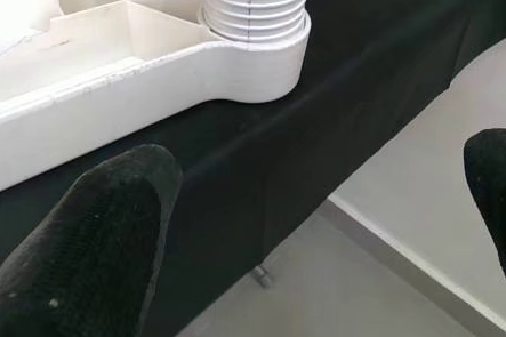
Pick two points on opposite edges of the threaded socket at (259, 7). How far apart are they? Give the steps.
True span ≈ 4.9 cm
Opposite edges: (204, 9), (304, 7)
Span in pixels = √((304 − 204)² + (9 − 7)²) = 100 px
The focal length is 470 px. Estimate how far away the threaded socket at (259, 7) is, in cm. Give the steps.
Depth = focal length × true span ÷ span in pixels = 470 × 4.9 ÷ 100 = 23.0 cm
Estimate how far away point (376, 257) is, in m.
0.969
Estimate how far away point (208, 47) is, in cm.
22.1
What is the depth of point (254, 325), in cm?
84.6
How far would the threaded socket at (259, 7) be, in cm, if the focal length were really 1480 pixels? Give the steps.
Depth = focal length × true span ÷ span in pixels = 1480 × 4.9 ÷ 100 = 72.5 cm
